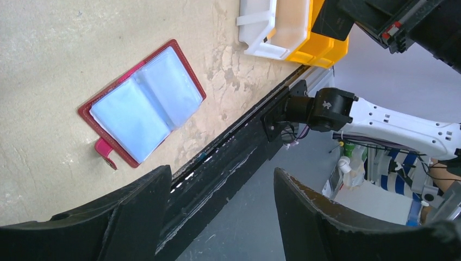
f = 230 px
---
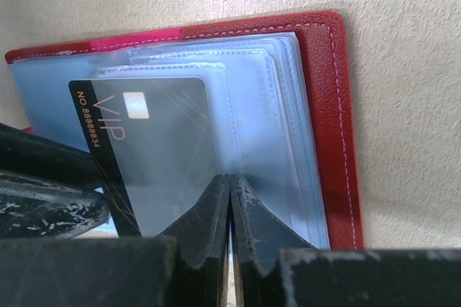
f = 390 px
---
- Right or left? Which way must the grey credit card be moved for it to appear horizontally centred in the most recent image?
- Right
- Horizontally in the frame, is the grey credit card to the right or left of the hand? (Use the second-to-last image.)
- Right
